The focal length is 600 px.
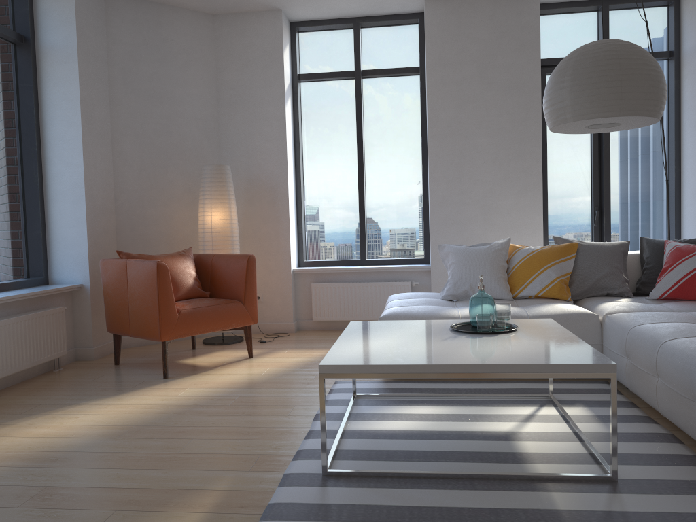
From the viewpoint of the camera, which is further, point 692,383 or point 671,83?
point 671,83

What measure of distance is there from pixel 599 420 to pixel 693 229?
322 centimetres

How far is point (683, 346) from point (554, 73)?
1492 millimetres

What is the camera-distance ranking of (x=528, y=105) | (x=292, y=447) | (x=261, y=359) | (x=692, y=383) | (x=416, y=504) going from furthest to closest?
(x=528, y=105) → (x=261, y=359) → (x=292, y=447) → (x=692, y=383) → (x=416, y=504)

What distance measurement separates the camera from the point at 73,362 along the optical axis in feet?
15.2

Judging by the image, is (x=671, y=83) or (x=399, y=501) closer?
(x=399, y=501)

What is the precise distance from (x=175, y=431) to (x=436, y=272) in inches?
123

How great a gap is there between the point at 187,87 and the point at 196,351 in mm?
2388

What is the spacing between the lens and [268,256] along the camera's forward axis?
5.69 metres

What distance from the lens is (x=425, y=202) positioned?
229 inches

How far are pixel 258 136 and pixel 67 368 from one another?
260 centimetres

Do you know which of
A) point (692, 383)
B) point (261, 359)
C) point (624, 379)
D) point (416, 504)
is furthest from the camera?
point (261, 359)

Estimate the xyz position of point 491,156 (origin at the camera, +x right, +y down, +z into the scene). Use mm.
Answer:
(1286, -933, 5392)

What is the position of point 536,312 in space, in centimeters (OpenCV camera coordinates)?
(115, 32, 369)

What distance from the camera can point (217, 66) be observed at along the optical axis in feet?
18.5

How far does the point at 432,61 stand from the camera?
5407 millimetres

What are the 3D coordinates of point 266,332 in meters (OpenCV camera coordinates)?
(-0.78, 0.67, 5.71)

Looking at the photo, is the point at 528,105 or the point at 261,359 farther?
the point at 528,105

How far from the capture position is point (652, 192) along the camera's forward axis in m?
5.69

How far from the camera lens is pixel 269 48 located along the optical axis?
220 inches

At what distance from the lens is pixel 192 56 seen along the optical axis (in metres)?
5.50

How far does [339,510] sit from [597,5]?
17.3 feet

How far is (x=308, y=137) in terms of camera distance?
6.05 meters
